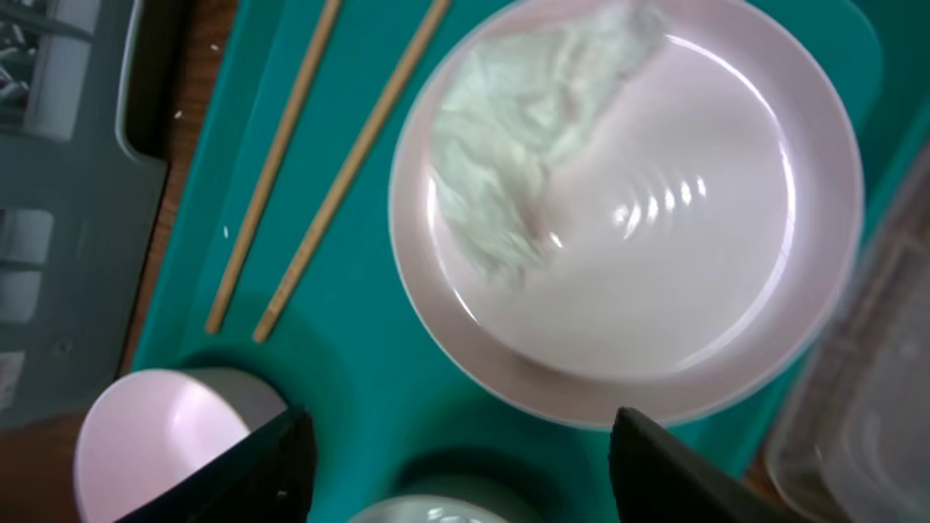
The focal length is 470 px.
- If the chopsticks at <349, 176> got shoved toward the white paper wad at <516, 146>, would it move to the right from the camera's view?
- yes
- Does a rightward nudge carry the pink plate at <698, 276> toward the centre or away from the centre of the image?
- away from the centre
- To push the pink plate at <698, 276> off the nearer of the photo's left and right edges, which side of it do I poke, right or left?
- left
